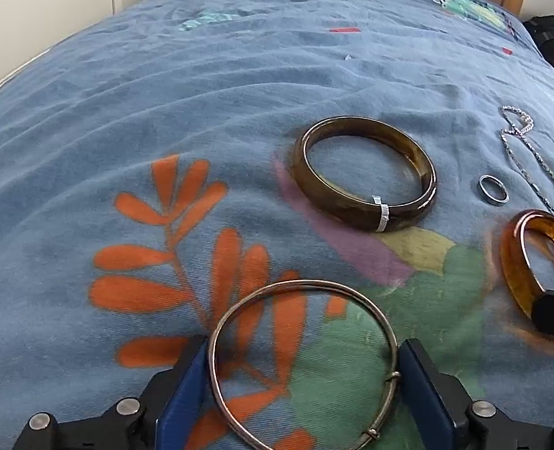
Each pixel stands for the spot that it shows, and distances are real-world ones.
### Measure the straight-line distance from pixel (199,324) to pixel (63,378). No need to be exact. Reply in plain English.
About 56 mm, straight-line.

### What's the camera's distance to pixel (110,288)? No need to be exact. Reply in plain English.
It's about 113 mm away.

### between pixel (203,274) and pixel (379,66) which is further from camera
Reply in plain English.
Pixel (379,66) is more distant.

